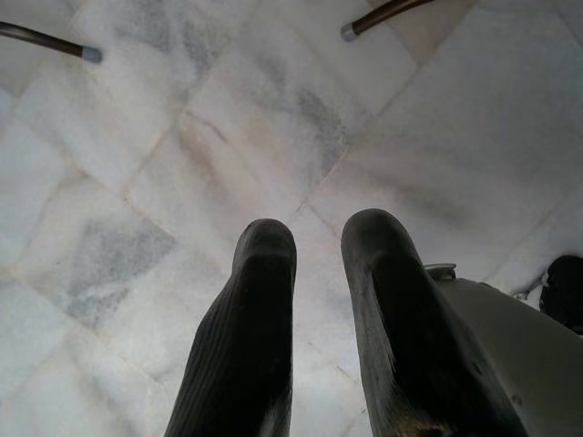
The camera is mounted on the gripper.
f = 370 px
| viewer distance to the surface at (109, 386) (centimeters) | 71.4 |
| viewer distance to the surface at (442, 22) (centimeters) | 61.6 |
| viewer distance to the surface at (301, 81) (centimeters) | 63.6 |
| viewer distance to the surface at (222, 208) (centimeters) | 66.4 |
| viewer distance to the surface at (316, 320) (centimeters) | 65.6 |
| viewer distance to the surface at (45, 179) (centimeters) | 70.1 |
